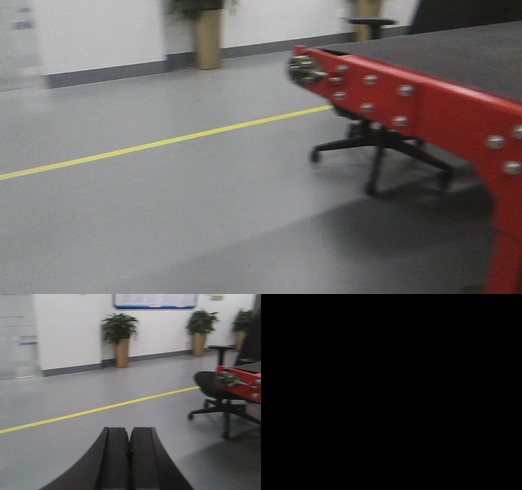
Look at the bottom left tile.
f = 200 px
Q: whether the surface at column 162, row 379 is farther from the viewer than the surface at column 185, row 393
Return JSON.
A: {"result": true}
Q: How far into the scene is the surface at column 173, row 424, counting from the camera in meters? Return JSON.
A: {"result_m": 1.85}
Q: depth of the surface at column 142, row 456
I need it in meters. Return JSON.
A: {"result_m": 0.09}
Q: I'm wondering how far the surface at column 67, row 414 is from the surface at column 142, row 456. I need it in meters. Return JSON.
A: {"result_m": 2.07}
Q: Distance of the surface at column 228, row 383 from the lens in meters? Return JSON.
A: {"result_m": 0.89}
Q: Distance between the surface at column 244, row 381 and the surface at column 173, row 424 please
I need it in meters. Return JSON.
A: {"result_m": 1.09}
